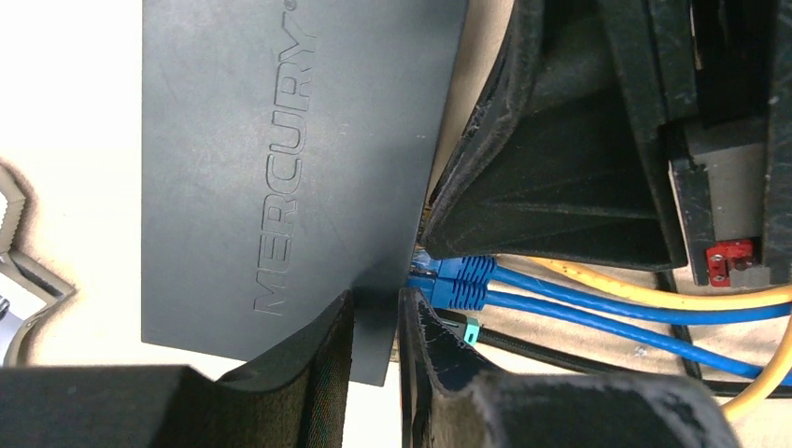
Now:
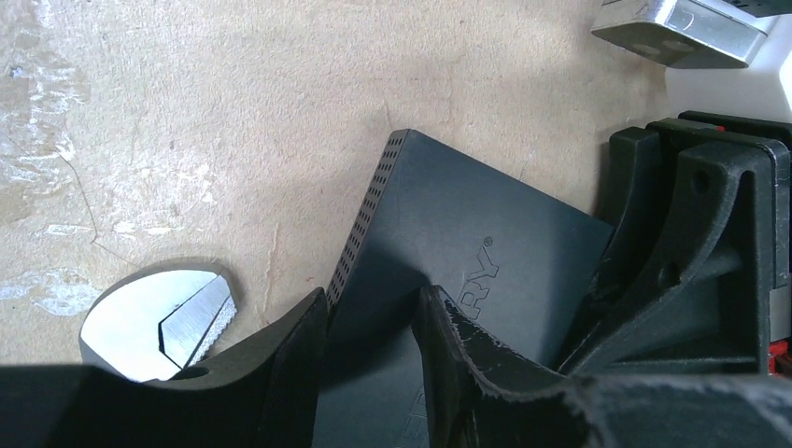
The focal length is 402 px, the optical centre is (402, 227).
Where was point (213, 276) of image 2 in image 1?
out of view
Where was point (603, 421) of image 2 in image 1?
on the gripper
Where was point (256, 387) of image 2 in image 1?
on the gripper
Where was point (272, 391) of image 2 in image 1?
on the gripper
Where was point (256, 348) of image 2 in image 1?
on the gripper
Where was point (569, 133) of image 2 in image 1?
out of view
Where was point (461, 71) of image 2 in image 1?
out of view
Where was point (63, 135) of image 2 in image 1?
out of view
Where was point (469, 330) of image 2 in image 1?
on the gripper
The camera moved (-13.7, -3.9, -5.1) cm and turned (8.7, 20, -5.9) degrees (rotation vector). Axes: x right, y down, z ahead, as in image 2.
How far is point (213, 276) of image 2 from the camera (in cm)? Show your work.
Match in image 1: out of view, so can't triangulate
Estimated depth: about 13.9 cm
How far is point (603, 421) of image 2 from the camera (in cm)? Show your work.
Match in image 1: it moves with the camera, so can't triangulate
Estimated depth: about 3.2 cm
